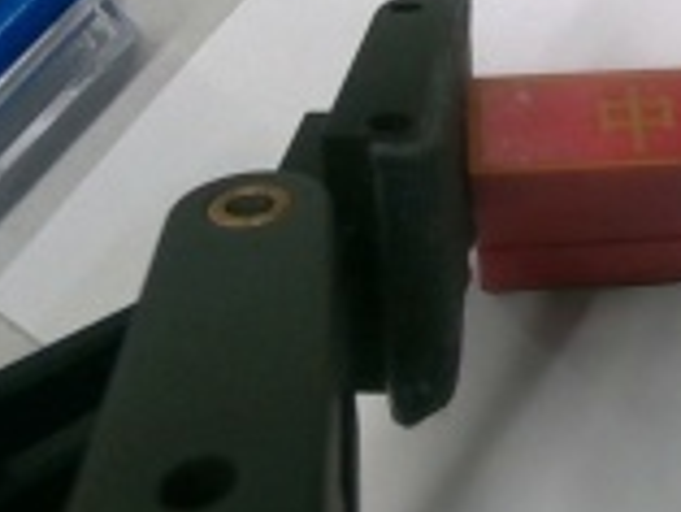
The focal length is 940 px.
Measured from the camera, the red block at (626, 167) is 0.09 m away.
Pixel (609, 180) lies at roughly 0.09 m from the camera.
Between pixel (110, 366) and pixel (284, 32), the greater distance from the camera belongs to pixel (284, 32).
